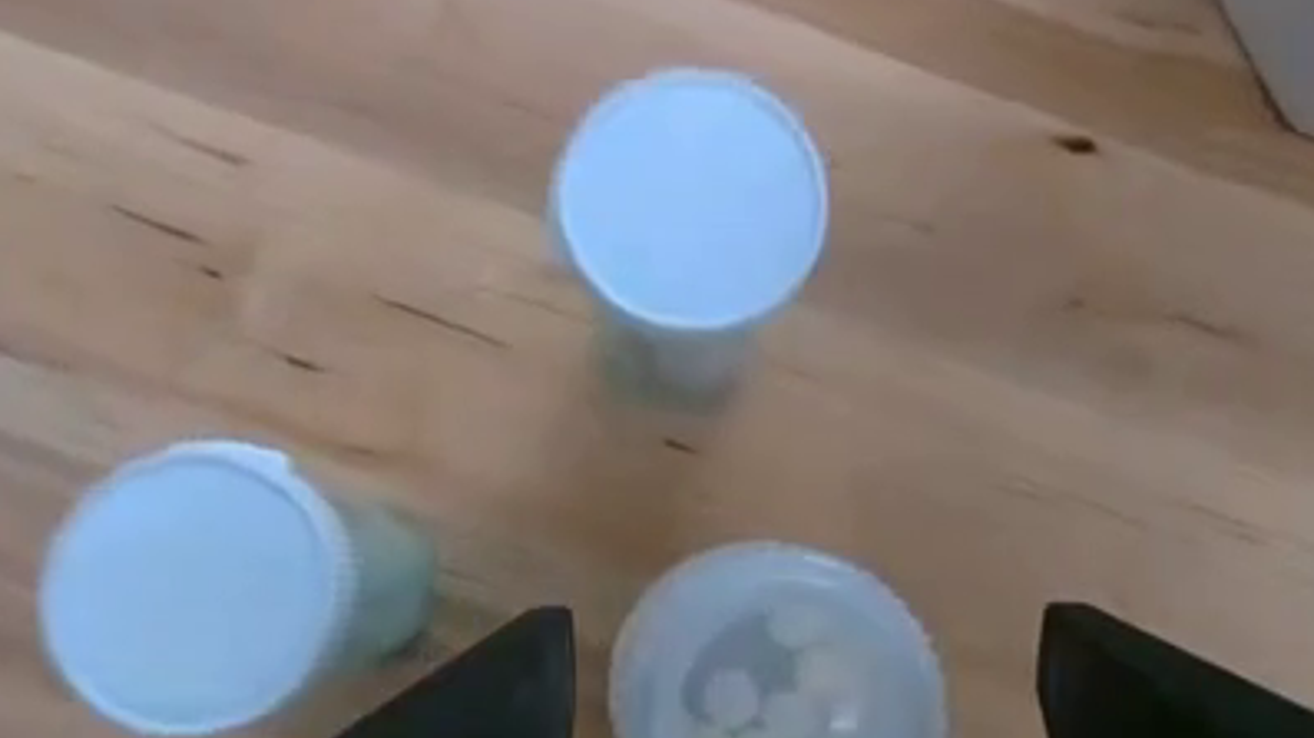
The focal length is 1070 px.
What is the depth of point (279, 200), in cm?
16.3
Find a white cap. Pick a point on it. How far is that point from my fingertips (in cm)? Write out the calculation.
Where the fingertips would meet: pixel (827, 645), depth ≈ 10.9 cm
White cap: pixel (193, 590), depth ≈ 9.3 cm
Ahead = object depth - fingertip depth = 9.3 - 10.9 = -1.6 cm
Right of the fingertips ≈ -5.7 cm
Down from the fingertips ≈ -0.7 cm
Distance = √(ahead² + right² + down²) = √((-1.6)² + (-5.7)² + (-0.7)²) = 6.0 cm
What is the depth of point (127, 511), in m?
0.093
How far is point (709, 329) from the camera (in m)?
0.102
